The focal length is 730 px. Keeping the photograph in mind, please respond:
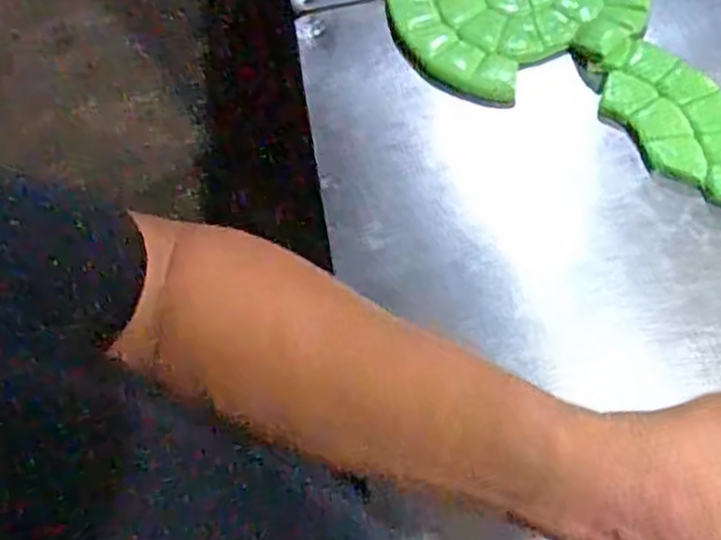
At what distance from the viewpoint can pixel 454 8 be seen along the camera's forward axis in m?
0.767

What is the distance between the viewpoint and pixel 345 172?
702 millimetres

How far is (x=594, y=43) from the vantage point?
0.707 metres

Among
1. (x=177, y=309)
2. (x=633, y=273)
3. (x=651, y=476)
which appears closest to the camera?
(x=651, y=476)

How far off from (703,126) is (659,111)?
0.043 meters

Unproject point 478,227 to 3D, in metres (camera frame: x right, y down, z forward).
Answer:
(0.110, -0.040, 0.665)

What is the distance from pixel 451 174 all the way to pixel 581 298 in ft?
0.564

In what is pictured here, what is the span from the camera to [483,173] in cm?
68.7

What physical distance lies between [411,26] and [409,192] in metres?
0.193

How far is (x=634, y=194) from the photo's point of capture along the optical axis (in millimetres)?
655

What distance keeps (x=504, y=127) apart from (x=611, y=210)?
135 millimetres

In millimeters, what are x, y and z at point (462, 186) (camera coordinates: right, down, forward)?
(98, -80, 684)

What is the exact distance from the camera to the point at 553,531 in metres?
0.240

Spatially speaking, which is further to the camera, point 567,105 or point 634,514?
point 567,105

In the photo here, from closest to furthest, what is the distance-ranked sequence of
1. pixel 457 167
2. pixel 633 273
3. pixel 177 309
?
1. pixel 177 309
2. pixel 633 273
3. pixel 457 167

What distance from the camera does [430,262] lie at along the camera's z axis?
0.659 meters

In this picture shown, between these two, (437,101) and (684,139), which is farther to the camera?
(437,101)

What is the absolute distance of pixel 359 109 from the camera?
73.0cm

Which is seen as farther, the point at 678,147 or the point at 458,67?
the point at 458,67

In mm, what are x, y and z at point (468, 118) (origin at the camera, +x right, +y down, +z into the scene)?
(108, -152, 713)

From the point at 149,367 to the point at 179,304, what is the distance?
0.095 feet

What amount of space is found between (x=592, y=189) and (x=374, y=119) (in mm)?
225

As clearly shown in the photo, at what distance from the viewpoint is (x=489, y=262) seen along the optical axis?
654 mm
